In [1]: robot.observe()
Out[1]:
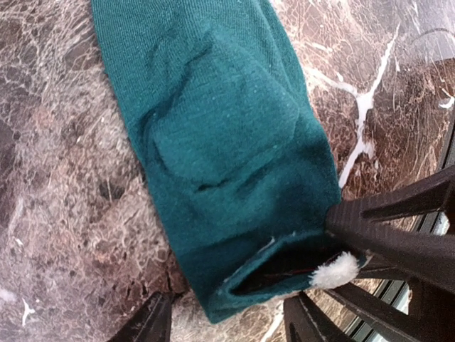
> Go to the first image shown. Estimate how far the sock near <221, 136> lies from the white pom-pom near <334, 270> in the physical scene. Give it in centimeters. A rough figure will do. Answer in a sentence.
Taking depth into account, the white pom-pom near <334, 270> and the sock near <221, 136> are 6 cm apart.
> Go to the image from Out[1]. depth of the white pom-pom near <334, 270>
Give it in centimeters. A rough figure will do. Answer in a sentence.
The camera is separated from the white pom-pom near <334, 270> by 8 cm.
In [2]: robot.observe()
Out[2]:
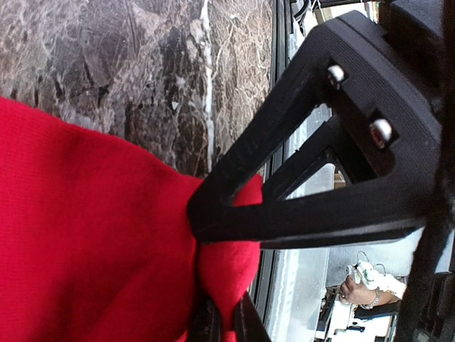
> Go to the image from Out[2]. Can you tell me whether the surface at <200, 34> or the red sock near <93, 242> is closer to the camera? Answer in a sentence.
Measured from the camera, the closer of the surface at <200, 34> and the red sock near <93, 242> is the red sock near <93, 242>.
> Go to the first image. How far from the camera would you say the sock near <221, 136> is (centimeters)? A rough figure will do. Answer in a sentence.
The sock near <221, 136> sits 9 cm from the camera.
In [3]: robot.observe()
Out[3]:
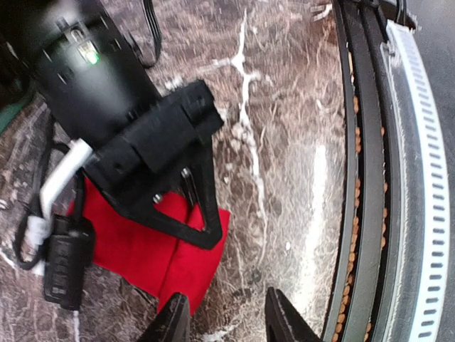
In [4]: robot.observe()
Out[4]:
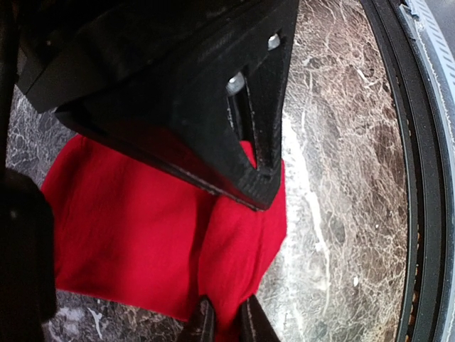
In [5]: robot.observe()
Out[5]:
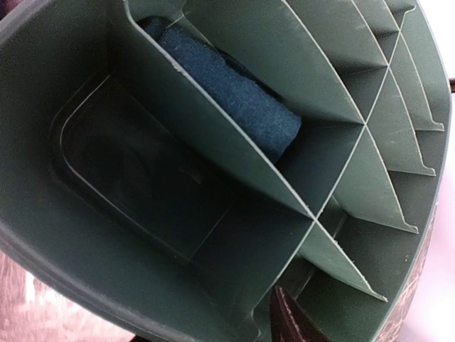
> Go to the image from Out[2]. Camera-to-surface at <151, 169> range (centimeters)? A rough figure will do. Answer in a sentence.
The depth of the surface at <151, 169> is 8 cm.
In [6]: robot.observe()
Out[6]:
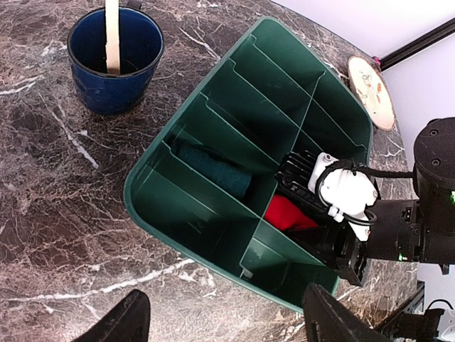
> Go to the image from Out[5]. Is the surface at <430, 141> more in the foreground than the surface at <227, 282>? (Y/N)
N.
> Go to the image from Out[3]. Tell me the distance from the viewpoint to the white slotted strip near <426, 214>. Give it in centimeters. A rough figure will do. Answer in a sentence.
As far as I can tell, the white slotted strip near <426, 214> is 17 cm from the camera.
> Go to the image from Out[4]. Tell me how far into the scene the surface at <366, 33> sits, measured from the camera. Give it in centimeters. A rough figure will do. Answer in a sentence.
Looking through the camera, the surface at <366, 33> is about 15 cm away.
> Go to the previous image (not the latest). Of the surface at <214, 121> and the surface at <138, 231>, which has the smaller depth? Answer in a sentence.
Comparing the surface at <214, 121> and the surface at <138, 231>, the smaller distance from the camera belongs to the surface at <214, 121>.
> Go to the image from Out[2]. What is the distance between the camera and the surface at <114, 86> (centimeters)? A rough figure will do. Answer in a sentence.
Seen from the camera, the surface at <114, 86> lies at a depth of 7 cm.
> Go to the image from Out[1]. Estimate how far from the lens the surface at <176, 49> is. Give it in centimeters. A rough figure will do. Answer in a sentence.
The range from the camera to the surface at <176, 49> is 8 cm.
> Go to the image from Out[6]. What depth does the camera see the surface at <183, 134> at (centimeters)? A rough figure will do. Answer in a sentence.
Looking through the camera, the surface at <183, 134> is about 28 cm away.
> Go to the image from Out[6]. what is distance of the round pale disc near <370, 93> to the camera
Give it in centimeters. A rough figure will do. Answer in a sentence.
In camera coordinates, the round pale disc near <370, 93> has a depth of 51 cm.
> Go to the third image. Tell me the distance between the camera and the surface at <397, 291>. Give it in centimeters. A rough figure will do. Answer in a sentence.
The camera's distance to the surface at <397, 291> comes out to 15 cm.
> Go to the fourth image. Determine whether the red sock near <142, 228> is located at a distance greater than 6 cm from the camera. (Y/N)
Y.
